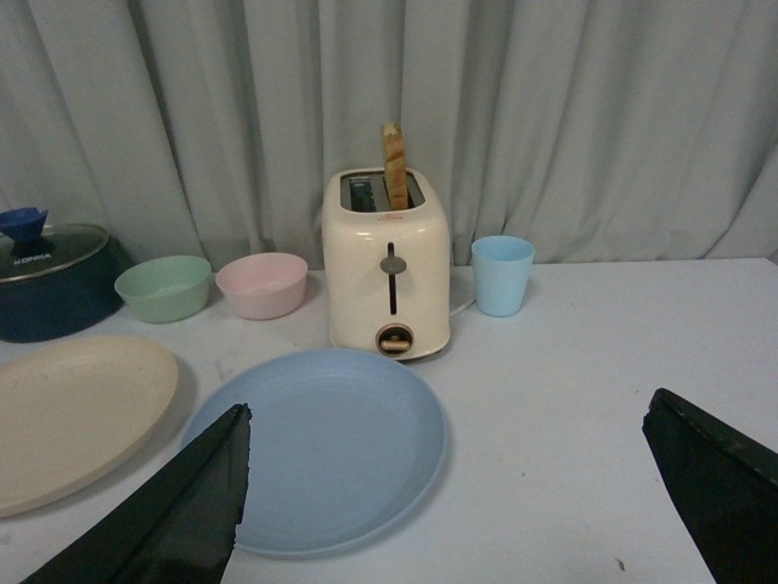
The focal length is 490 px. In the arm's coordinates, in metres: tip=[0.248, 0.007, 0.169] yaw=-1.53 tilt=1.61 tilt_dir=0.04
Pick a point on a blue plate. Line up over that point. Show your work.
Blue plate: pixel (322, 444)
Spot straight below the gripper: below the image
Offset right in the image ≈ -0.075 m
Offset up in the image ≈ 0.242 m
Image right, in the arm's axes = (cos(yaw), sin(yaw)) = (cos(-1.53), sin(-1.53)) = (0.041, -0.999)
Image up, in the arm's axes = (-sin(yaw), cos(yaw)) = (0.999, 0.041)
Move = offset right · image right + offset up · image up = -0.075 · (0.041, -0.999) + 0.242 · (0.999, 0.041) = (0.239, 0.085) m
Goal = tip + move = (0.248, 0.007) + (0.239, 0.085) = (0.487, 0.092) m
Distance to move = √(0.239² + 0.085²) = 0.254 m
Already lined up (within 0.02 m)? 0.254 ≥ 0.02, so no
